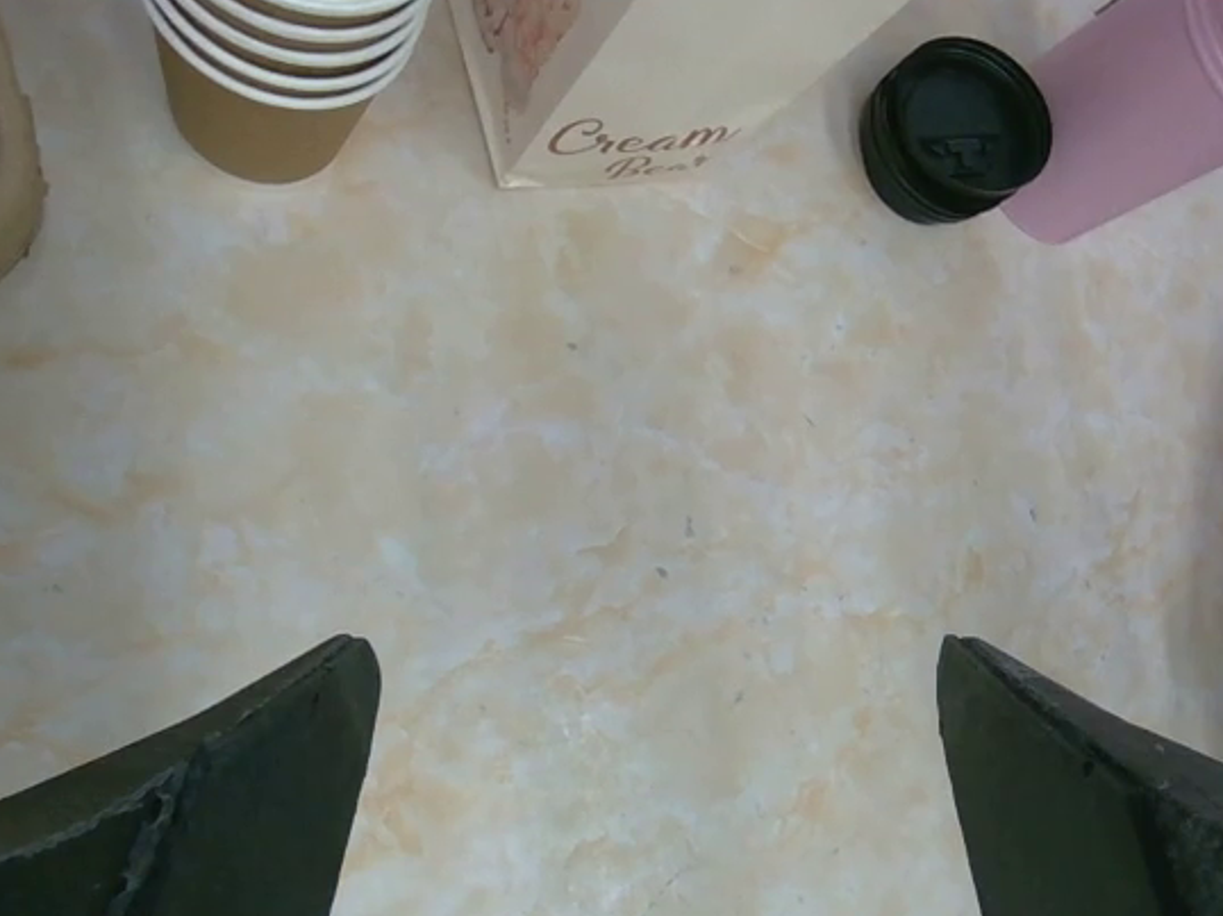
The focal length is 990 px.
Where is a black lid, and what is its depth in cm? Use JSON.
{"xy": [953, 126], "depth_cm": 52.7}
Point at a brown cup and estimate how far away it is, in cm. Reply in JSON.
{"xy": [271, 144], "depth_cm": 34.6}
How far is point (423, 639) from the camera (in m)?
0.394
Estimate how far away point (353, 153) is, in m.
0.410
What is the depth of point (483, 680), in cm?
40.3
